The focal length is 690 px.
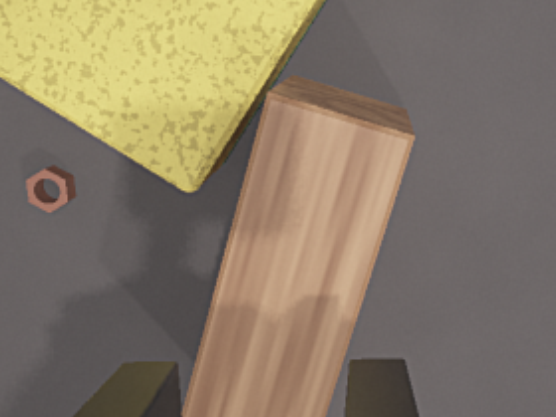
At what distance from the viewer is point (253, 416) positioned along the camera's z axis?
19.5 centimetres

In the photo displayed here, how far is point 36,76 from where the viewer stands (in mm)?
197

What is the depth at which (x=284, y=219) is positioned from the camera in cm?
17.9

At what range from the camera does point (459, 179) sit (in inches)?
8.84

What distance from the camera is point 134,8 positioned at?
0.616 ft
